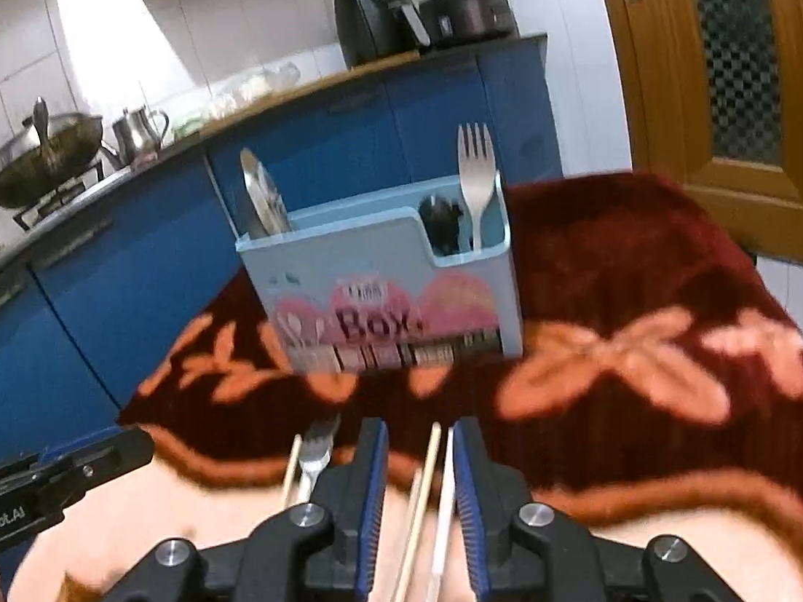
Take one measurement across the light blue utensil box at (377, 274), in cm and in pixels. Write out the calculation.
Actual size: about 13.1 cm
Opposite edges: (368, 194), (388, 367)
Apparent size = sqrt((388 - 368)^2 + (367 - 194)^2) = 174 px
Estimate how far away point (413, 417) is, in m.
0.270
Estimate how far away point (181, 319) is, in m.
0.762
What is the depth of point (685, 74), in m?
1.066
